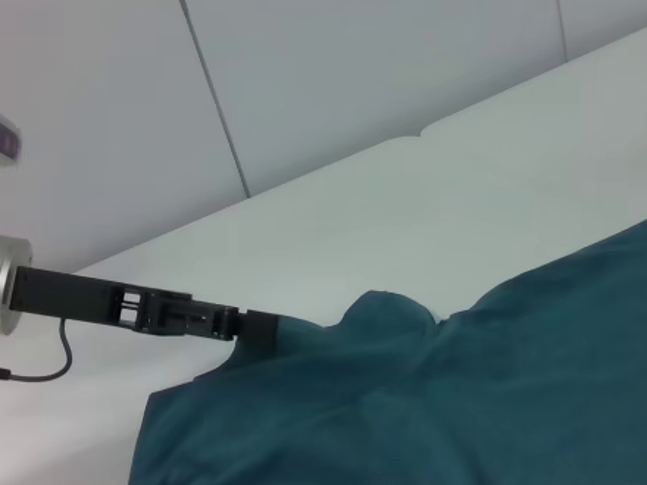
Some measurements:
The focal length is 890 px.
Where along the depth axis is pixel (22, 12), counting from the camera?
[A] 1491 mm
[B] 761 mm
B
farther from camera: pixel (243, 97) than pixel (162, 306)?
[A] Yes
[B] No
A
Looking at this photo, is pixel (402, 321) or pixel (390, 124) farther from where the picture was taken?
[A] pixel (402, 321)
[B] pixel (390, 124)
B
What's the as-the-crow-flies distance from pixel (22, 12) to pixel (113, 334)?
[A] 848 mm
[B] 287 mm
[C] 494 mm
B
